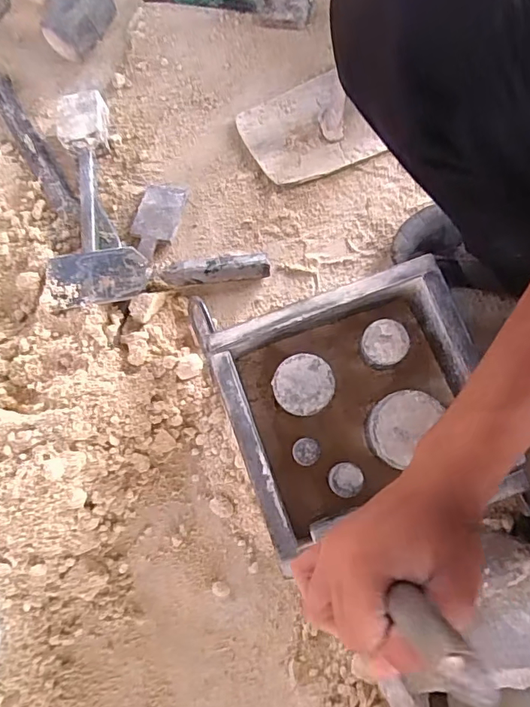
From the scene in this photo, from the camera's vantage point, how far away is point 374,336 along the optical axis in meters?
0.473

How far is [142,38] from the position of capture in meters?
0.700

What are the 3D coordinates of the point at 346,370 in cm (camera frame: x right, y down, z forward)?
(8.9, 2.0, 52.2)

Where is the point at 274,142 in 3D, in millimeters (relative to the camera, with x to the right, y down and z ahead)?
(12, -277, 644)

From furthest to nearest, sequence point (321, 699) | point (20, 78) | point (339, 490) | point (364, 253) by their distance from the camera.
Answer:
point (20, 78) > point (364, 253) > point (321, 699) > point (339, 490)

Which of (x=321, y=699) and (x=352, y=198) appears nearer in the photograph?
(x=321, y=699)

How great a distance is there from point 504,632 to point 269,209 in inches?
21.10

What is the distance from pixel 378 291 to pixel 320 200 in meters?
0.207

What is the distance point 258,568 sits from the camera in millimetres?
544

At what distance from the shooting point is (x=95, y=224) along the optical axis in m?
0.623

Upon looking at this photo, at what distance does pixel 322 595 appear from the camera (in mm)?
287

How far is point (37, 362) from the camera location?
564mm

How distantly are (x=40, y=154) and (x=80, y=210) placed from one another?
11.0cm

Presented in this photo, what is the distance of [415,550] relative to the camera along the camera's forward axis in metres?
0.249

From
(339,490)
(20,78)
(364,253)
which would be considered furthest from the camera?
(20,78)

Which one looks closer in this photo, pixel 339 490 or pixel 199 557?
pixel 339 490

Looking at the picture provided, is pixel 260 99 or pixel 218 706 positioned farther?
pixel 260 99

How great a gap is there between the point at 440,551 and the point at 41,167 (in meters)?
0.655

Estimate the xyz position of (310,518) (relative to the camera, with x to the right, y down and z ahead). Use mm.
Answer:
(47, 173, 498)

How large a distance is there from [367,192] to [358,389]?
276mm

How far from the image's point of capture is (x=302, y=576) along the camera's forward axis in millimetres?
309

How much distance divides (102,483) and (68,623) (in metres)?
0.158

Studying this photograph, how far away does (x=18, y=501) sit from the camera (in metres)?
0.504
